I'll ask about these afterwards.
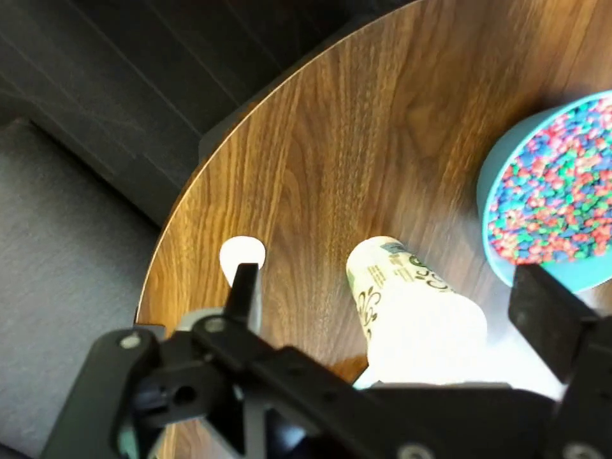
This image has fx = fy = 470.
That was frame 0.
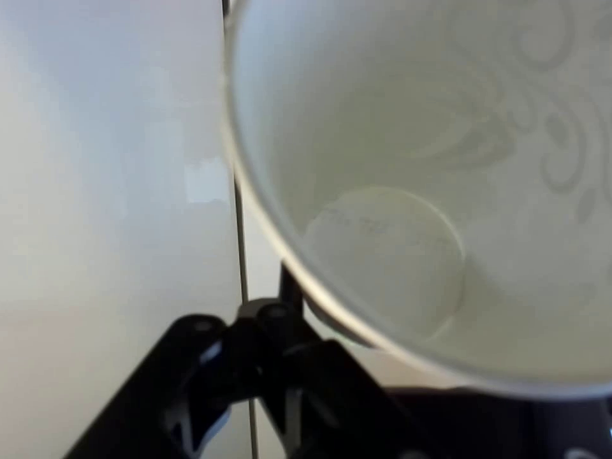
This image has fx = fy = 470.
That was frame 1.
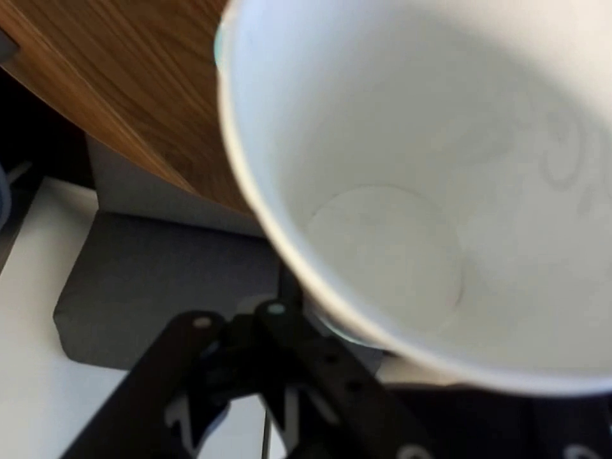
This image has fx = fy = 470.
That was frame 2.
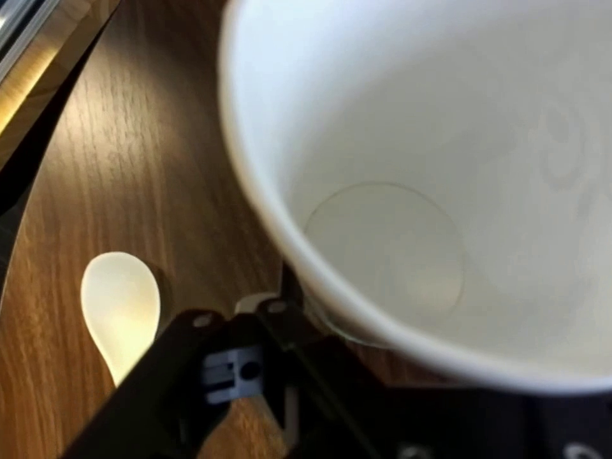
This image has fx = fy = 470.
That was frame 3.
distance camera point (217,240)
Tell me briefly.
It's 21.1 cm away.

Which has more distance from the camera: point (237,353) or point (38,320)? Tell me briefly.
Point (38,320), I'd say.

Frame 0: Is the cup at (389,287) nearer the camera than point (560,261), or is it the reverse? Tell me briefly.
The cup at (389,287) is the nearer one.

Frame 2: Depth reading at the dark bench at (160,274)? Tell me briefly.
135.4 cm from the camera.

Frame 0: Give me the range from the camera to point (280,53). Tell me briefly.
Roughly 130.1 cm.

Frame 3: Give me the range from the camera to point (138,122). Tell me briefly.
Somewhere near 22.5 cm.

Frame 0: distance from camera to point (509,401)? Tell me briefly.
Depth: 9.2 cm.

